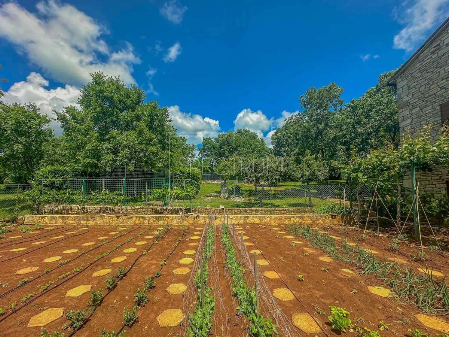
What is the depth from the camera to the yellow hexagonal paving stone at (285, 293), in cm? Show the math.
Edges: (272, 295), (293, 295)
Real size across the line of sight ≈ 30.0 cm
Size in the image = 293 - 272 = 21 px
Focal length ≈ 170 px
Depth = focal length × real size / size in the image = 170 × 30.0 / 21 = 242.9 cm
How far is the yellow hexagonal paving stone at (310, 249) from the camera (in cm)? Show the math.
Edges: (303, 249), (316, 250)
Real size across the line of sight ≈ 31.3 cm
Size in the image = √((316 - 303)² + (250 - 249)²) = 13 px
Depth = focal length × real size / size in the image = 170 × 31.3 / 13 = 409.3 cm
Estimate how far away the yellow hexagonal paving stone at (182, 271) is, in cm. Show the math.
Edges: (172, 271), (190, 270)
Real size across the line of sight ≈ 32.7 cm
Size in the image = √((190 - 172)² + (271 - 270)²) = 18 px
Depth = focal length × real size / size in the image = 170 × 32.7 / 18 = 308.8 cm
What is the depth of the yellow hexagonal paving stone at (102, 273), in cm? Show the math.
Edges: (92, 276), (110, 269)
Real size across the line of sight ≈ 35.3 cm
Size in the image = √((110 - 92)² + (276 - 269)²) = 19 px
Depth = focal length × real size / size in the image = 170 × 35.3 / 19 = 315.8 cm
